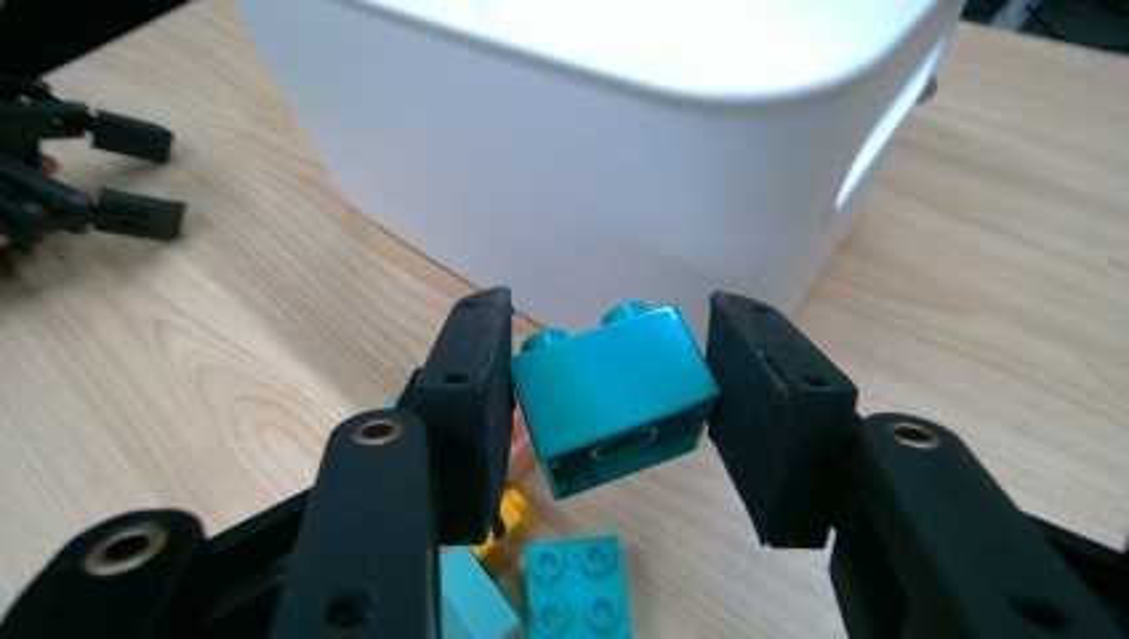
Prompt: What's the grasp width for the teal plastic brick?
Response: roughly 3.0 cm

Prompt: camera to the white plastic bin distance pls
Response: roughly 14.6 cm

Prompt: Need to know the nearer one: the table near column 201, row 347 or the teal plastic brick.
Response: the teal plastic brick

